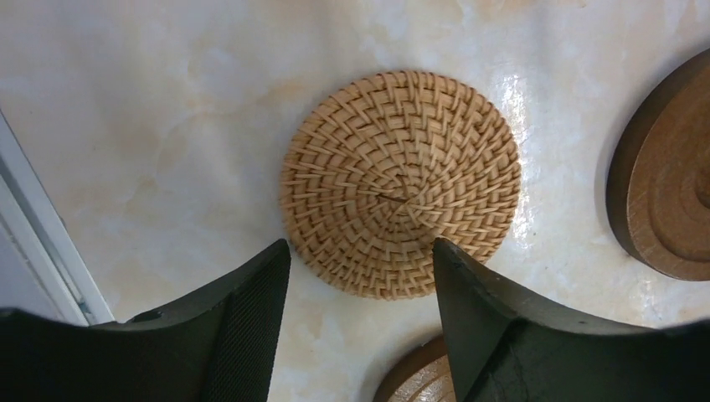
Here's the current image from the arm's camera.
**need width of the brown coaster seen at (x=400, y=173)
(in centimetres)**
9.7

